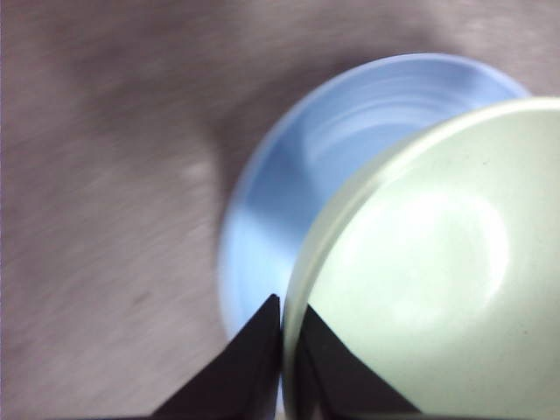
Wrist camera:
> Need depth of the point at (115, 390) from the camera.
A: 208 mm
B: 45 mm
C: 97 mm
A
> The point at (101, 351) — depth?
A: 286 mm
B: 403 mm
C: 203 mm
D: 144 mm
C
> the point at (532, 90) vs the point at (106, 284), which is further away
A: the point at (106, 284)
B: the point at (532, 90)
B
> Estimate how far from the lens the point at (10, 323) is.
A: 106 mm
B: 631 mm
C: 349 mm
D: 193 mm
D
